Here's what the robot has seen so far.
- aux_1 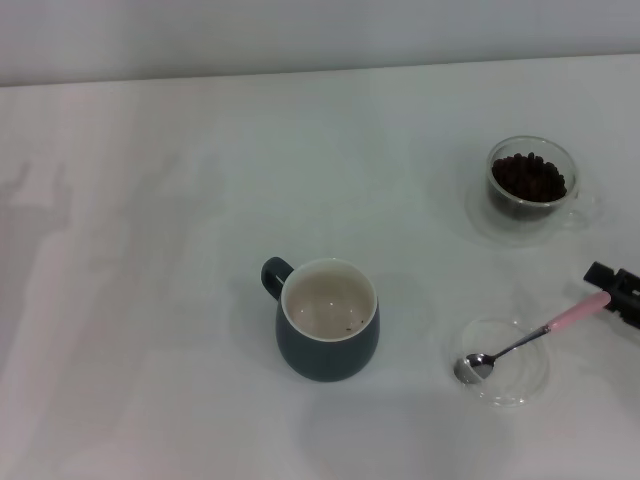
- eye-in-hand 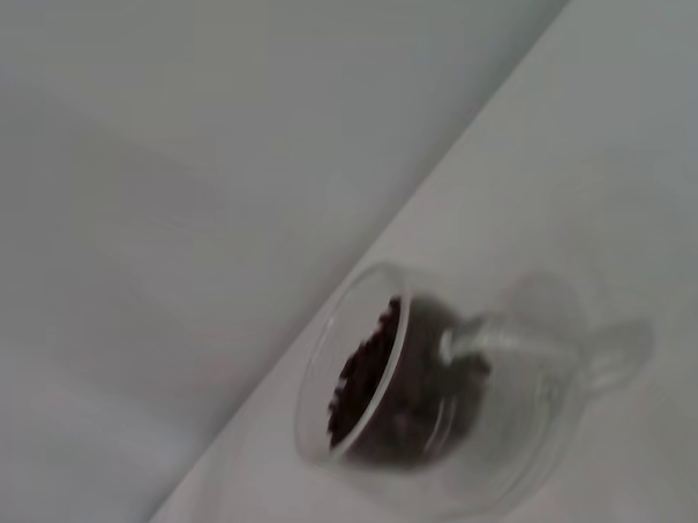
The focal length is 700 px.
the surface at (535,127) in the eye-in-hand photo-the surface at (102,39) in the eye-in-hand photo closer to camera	surface at (535,127) in the eye-in-hand photo
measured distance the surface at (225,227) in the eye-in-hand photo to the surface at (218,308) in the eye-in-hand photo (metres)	0.08
